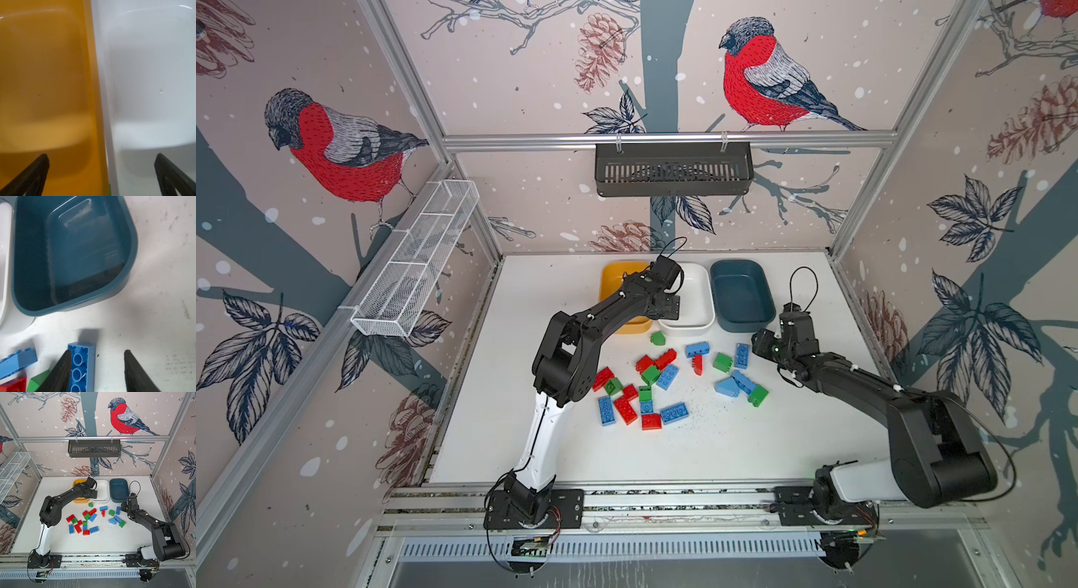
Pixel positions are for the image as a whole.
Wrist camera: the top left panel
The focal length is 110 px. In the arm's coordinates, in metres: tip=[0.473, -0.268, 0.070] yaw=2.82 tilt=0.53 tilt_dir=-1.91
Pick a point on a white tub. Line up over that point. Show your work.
White tub: pixel (156, 67)
Where the gripper would land: (99, 139)
Offset right in the picture ≈ 0.076 m
Offset up in the picture ≈ 0.089 m
Picture right, in the arm's axes = (cos(yaw), sin(yaw)) = (cos(2.82), sin(2.82)) = (-0.949, 0.316)
Picture up, in the arm's axes = (-sin(yaw), cos(yaw)) = (-0.316, -0.949)
Move = offset right * picture right + offset up * picture up = 0.076 * (-0.949, 0.316) + 0.089 * (-0.316, -0.949) = (-0.100, -0.060) m
Goal = tip + move = (0.473, -0.268) + (-0.100, -0.060) = (0.373, -0.328) m
Distance to move = sqrt((-0.100)^2 + (-0.060)^2) = 0.117 m
Lined up already (within 0.02 m)? 0.117 >= 0.02, so no
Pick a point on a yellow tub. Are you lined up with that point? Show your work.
Yellow tub: pixel (29, 67)
Where the gripper would land: (99, 139)
Offset right in the picture ≈ -0.095 m
Offset up in the picture ≈ 0.090 m
Picture right, in the arm's axes = (cos(yaw), sin(yaw)) = (cos(2.82), sin(2.82)) = (-0.949, 0.316)
Picture up, in the arm's axes = (-sin(yaw), cos(yaw)) = (-0.316, -0.949)
Move = offset right * picture right + offset up * picture up = -0.095 * (-0.949, 0.316) + 0.090 * (-0.316, -0.949) = (0.062, -0.115) m
Goal = tip + move = (0.473, -0.268) + (0.062, -0.115) = (0.535, -0.383) m
Distance to move = sqrt(0.062^2 + (-0.115)^2) = 0.131 m
Lined up (within 0.02 m)? 0.131 >= 0.02, so no
